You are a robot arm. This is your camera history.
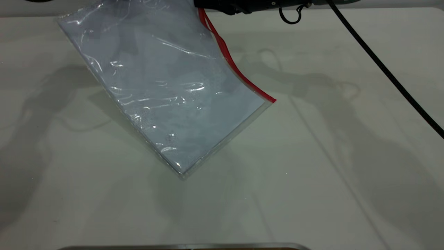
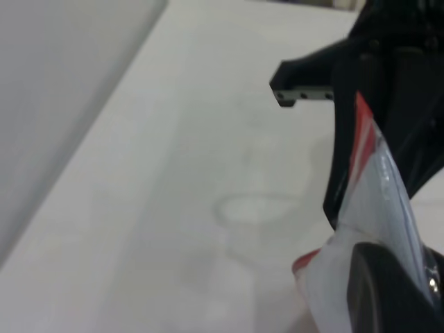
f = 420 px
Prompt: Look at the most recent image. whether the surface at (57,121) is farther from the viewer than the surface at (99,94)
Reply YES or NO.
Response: NO

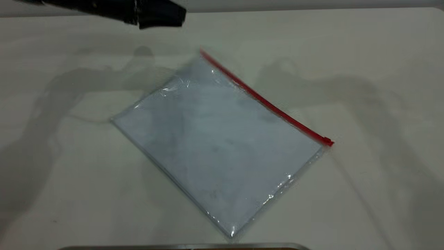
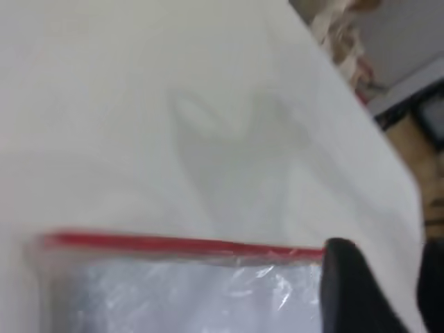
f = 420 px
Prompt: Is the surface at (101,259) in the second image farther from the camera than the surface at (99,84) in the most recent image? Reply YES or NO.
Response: YES

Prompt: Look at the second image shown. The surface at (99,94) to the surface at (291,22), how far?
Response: 29.2 cm

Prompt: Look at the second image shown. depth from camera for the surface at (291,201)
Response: 36.1 cm

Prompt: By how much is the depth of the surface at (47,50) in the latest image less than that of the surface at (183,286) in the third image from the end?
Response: 7.3 cm

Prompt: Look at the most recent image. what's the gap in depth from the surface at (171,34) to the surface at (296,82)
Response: 18.2 cm

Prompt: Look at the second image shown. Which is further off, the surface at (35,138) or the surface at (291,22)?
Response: The surface at (291,22)

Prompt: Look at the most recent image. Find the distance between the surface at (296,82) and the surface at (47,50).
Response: 34.1 cm

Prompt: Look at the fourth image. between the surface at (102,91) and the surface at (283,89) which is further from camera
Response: The surface at (283,89)

